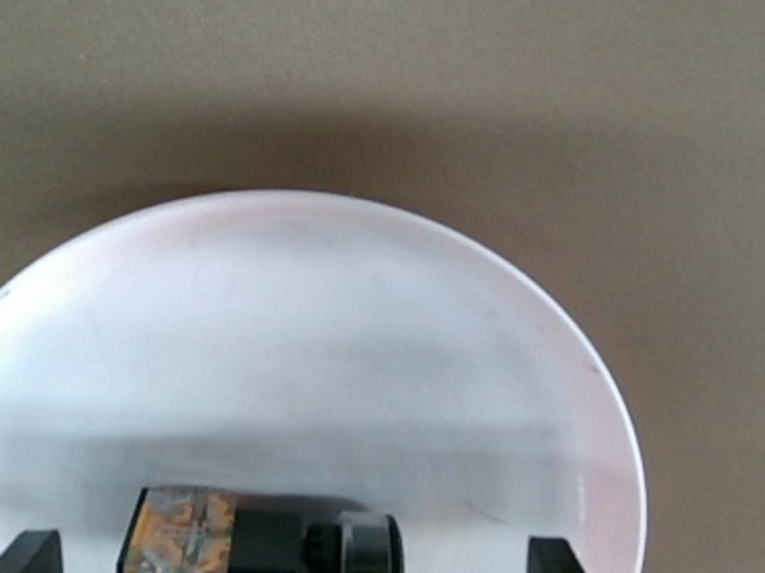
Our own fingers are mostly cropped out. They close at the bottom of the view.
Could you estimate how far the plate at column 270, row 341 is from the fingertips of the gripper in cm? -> Close to 5.4 cm.
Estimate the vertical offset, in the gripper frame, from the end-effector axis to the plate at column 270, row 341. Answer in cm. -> Move 3.7 cm up.
